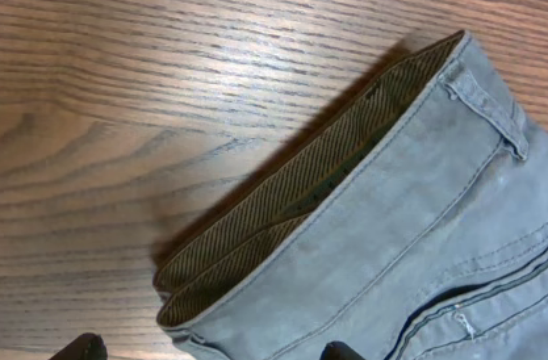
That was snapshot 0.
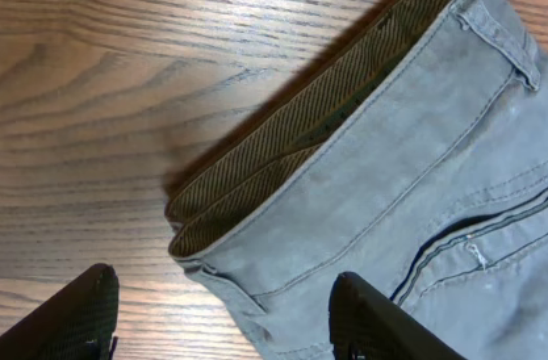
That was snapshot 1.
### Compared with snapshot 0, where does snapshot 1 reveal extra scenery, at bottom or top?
bottom

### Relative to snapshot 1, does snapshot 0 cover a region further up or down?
up

